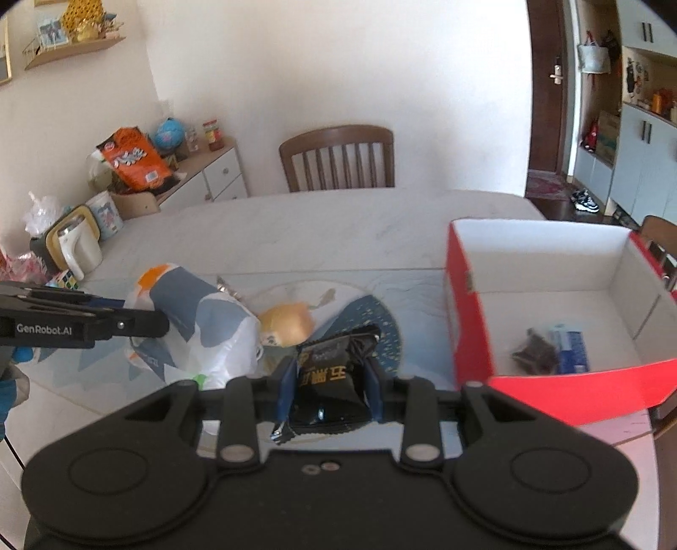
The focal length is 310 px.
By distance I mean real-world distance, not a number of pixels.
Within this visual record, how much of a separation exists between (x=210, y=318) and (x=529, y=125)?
1.406 meters

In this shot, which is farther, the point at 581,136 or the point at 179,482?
the point at 581,136

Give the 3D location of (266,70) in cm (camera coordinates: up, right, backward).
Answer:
(89.2, -26.7, -103.6)

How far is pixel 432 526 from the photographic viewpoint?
0.037 meters

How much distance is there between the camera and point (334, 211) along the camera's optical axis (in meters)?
0.620

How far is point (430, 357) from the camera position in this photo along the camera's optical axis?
0.331 metres

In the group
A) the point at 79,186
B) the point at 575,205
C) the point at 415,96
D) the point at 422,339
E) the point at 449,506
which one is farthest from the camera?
the point at 575,205

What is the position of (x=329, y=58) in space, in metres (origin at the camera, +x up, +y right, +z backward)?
(0.896, -0.010, -0.982)

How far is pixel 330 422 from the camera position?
0.396 feet

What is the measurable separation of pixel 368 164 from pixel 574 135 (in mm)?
2383

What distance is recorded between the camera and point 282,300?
44.1cm

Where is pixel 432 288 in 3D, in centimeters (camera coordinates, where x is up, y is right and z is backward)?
(0.0, 13.7, -41.5)

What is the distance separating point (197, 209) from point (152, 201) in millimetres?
194

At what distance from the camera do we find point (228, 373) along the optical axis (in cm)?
16.7

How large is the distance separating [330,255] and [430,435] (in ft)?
1.495

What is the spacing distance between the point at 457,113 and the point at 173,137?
47.47 inches

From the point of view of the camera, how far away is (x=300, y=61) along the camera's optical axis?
1.003 metres

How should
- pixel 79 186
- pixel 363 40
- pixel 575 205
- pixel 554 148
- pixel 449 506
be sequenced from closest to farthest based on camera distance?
pixel 449 506
pixel 79 186
pixel 363 40
pixel 575 205
pixel 554 148

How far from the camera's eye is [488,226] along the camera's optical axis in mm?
327

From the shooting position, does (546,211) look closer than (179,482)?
No

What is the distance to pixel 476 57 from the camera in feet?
2.855

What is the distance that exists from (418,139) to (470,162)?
24.8 cm

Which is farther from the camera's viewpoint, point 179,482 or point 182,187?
point 182,187
